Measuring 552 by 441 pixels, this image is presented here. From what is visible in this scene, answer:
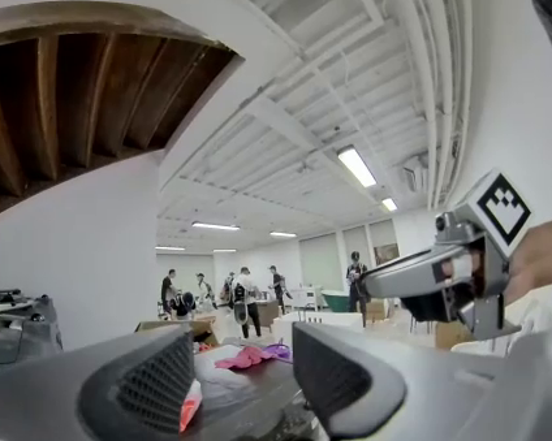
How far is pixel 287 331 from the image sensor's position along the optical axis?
3178 mm

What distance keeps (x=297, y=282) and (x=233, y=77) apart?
481.3 cm

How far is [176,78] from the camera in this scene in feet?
3.20

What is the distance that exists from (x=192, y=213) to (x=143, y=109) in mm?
2904

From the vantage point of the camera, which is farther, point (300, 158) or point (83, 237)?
point (300, 158)

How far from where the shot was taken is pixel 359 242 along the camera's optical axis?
539.9 centimetres

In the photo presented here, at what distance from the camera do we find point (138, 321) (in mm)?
1272

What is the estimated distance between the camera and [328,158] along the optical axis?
225.0 centimetres

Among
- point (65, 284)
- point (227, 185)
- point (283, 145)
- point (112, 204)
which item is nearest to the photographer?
point (65, 284)

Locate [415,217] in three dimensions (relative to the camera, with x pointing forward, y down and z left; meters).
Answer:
(4.834, -0.104, -3.748)

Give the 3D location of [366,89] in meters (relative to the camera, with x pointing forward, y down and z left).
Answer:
(1.557, -1.174, -0.841)

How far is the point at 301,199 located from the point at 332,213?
1558 mm

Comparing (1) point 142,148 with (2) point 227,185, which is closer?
(1) point 142,148

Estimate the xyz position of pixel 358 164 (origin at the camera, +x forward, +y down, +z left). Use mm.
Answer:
(2151, -629, -936)

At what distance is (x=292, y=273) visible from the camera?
5.14 metres

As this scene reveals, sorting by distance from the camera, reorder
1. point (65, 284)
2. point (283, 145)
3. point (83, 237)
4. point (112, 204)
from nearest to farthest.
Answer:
1. point (65, 284)
2. point (83, 237)
3. point (112, 204)
4. point (283, 145)

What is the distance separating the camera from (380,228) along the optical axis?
5.28 m

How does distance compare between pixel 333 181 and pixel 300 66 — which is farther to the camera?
pixel 333 181

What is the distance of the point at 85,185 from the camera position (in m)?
1.09

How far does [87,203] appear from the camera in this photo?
109.6 centimetres

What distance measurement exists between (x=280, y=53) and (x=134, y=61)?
79.4cm

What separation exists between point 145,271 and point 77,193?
0.86 metres

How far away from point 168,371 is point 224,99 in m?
1.49
